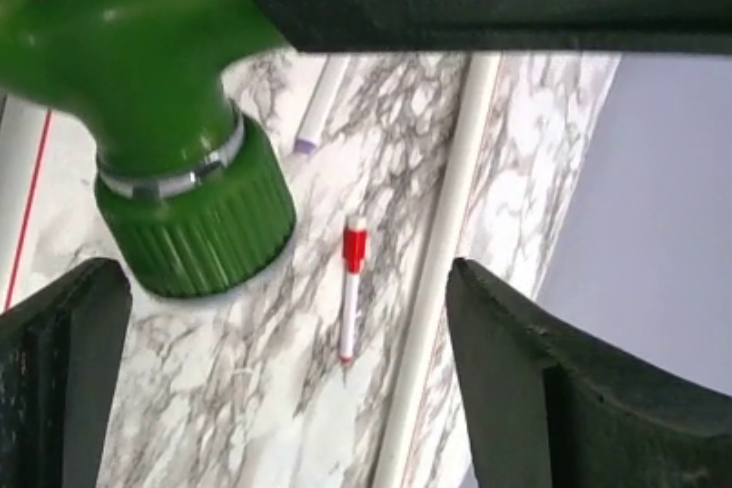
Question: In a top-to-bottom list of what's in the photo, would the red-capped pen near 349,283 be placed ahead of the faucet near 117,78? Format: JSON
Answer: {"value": "no"}

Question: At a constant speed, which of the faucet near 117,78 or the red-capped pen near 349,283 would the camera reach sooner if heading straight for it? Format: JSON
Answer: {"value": "the faucet"}

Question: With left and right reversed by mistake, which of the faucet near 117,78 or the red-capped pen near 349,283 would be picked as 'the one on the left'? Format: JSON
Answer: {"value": "the red-capped pen"}

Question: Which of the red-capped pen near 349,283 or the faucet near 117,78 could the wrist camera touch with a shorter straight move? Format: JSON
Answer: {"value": "the faucet"}

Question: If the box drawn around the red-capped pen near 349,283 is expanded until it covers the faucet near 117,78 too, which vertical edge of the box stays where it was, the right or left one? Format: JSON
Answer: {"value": "right"}

